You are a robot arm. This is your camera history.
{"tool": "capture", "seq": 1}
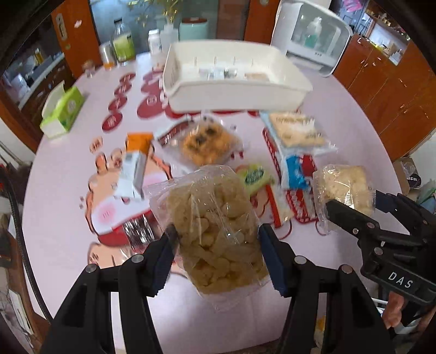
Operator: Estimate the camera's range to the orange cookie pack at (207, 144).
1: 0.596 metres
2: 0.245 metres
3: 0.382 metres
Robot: 2
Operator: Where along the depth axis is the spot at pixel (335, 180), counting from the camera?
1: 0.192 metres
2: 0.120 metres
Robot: 2
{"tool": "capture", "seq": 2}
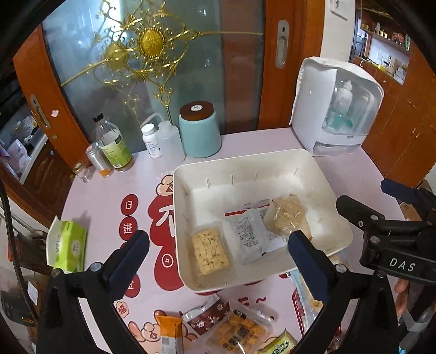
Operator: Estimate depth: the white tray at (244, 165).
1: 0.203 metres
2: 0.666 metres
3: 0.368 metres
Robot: 3
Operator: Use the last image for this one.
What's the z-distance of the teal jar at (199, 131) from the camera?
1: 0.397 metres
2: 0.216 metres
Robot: 1
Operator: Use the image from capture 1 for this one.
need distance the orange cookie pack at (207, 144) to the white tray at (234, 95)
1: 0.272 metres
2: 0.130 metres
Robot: 2
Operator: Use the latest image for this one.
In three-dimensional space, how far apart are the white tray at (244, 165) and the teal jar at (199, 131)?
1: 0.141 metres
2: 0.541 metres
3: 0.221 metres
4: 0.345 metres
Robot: 1
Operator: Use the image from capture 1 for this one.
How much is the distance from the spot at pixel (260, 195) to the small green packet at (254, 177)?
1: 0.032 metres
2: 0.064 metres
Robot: 1
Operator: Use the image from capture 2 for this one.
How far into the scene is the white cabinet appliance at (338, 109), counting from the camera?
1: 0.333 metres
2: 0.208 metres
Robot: 1
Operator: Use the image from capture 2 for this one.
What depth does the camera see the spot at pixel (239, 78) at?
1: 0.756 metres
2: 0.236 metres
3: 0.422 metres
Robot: 3
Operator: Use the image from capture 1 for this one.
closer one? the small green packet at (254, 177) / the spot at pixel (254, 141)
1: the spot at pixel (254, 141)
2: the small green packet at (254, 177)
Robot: 2
